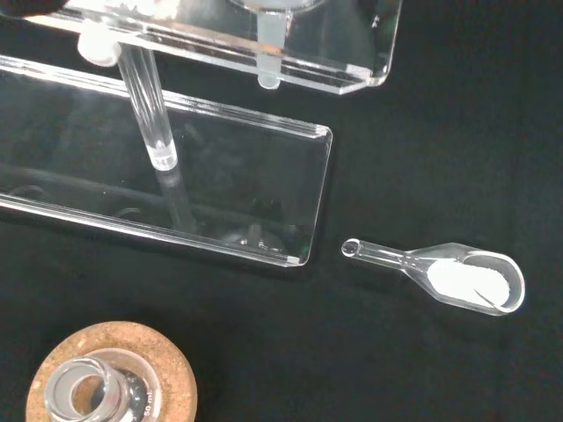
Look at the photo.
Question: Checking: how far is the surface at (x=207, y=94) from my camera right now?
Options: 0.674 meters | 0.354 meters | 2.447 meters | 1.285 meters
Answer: 0.354 meters

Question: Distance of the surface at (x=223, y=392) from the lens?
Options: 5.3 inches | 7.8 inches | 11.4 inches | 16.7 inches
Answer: 11.4 inches

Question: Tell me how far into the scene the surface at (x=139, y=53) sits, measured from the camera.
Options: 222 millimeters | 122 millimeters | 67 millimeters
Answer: 222 millimeters

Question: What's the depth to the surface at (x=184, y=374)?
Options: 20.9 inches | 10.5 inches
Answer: 10.5 inches

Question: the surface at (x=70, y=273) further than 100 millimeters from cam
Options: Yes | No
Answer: Yes

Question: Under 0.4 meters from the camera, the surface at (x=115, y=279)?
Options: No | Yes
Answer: Yes

